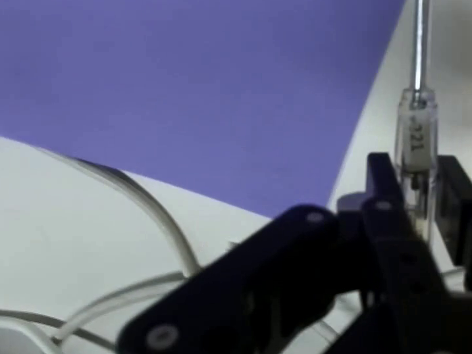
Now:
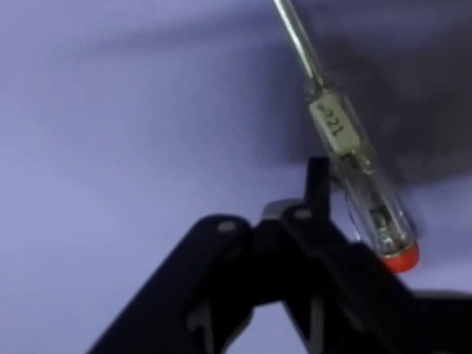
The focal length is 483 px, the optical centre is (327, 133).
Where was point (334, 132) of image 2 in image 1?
moved
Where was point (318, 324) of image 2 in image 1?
on the gripper
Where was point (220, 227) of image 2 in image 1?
on the gripper
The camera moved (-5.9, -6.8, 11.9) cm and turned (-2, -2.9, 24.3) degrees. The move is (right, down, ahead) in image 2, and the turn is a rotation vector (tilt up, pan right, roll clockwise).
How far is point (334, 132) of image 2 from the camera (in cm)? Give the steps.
Match in image 1: it moved, so can't triangulate
Estimated depth: about 16.1 cm
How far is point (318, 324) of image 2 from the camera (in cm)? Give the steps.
Match in image 1: it moves with the camera, so can't triangulate
Estimated depth: about 10.4 cm
